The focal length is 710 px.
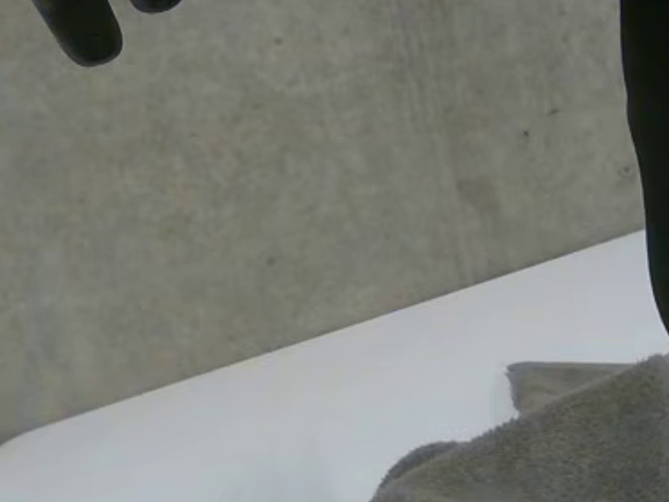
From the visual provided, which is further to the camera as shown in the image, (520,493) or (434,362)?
(434,362)

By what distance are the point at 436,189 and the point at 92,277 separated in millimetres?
376

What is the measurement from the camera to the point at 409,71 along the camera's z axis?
72.9 cm

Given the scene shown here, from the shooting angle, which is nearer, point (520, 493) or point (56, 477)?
point (520, 493)

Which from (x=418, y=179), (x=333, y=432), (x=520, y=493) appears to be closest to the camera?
(x=520, y=493)

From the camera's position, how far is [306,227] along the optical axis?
2.509ft

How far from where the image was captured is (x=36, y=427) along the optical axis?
0.786 m

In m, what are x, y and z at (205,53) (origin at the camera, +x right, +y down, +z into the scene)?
(-0.126, -0.195, 0.696)

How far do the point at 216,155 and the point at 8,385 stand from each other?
1.094 ft

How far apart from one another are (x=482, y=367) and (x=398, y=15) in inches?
14.27

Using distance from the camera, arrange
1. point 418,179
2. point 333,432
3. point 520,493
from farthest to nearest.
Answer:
point 418,179, point 333,432, point 520,493

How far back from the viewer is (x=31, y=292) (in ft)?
2.442

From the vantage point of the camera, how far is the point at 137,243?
0.745 meters

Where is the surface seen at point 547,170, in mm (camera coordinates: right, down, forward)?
(242, -92, 785)

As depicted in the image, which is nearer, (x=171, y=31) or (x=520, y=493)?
(x=520, y=493)

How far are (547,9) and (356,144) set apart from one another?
0.817ft

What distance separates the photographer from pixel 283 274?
0.777 m

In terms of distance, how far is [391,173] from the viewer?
2.495ft

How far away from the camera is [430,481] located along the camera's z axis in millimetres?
369

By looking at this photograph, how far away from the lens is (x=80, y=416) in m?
0.783

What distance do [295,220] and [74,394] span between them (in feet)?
1.005

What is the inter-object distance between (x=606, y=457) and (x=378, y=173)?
45.4 cm

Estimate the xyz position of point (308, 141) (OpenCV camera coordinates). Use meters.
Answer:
(-0.026, -0.115, 0.737)
